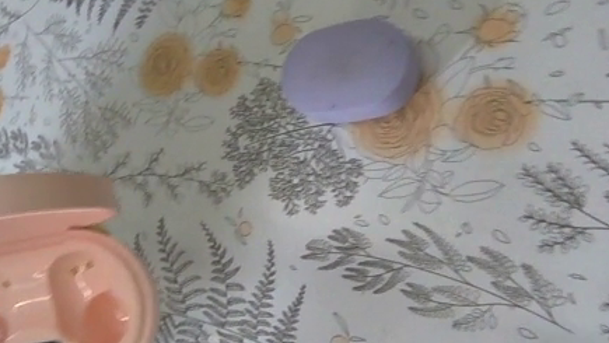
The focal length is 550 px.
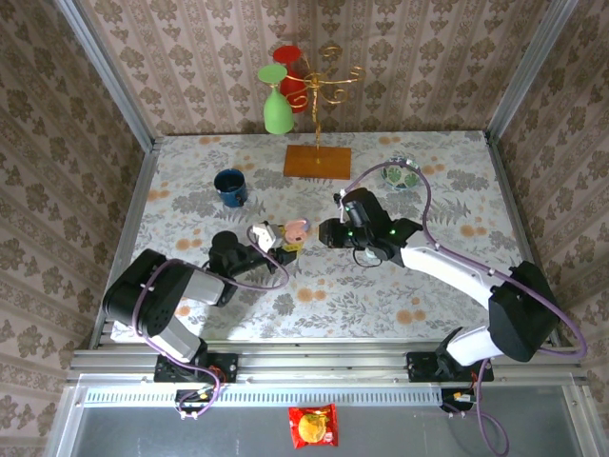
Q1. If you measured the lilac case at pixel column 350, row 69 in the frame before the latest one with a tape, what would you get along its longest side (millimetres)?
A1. 61mm

